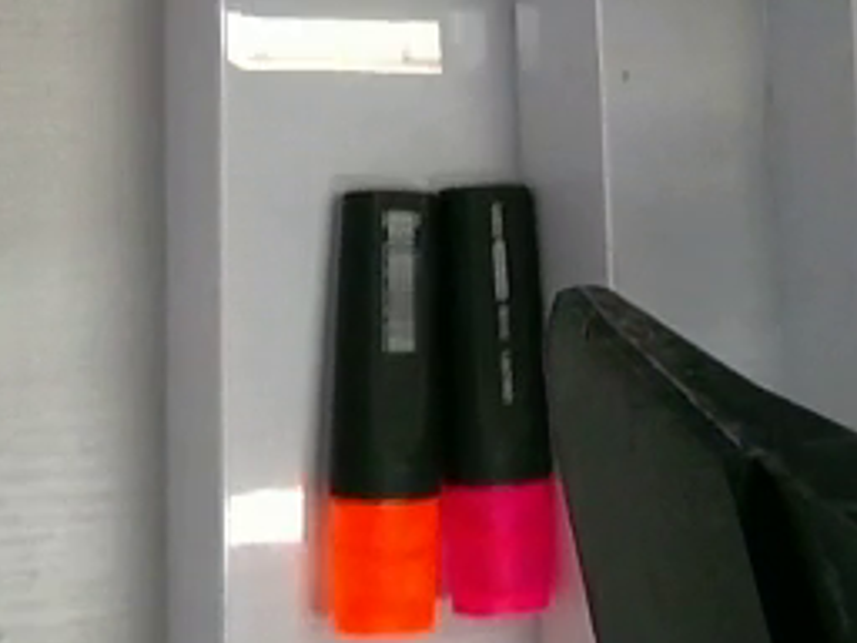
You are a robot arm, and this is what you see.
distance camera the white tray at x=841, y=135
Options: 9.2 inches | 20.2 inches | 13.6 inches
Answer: 13.6 inches
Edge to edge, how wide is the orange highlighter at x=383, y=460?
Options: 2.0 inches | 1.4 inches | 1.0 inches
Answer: 1.0 inches
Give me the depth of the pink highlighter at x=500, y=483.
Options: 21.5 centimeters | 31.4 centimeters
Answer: 31.4 centimeters
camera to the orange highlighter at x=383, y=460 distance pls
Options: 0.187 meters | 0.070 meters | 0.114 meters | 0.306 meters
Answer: 0.306 meters
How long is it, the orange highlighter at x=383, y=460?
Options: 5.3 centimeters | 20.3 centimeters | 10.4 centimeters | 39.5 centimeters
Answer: 10.4 centimeters
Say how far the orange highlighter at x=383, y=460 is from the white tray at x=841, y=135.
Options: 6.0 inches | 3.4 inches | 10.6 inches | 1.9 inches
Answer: 6.0 inches
